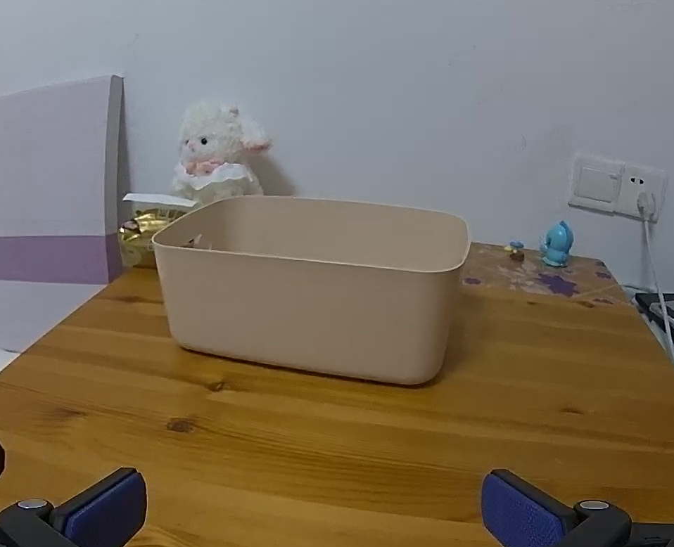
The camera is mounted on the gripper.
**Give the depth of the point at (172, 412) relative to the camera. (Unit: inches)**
17.0

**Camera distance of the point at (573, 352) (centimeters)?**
54.1

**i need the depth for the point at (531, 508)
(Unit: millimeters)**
100

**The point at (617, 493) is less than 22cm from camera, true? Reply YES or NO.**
NO

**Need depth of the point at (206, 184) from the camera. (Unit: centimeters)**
78.1

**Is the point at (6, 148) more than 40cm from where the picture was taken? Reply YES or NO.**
YES

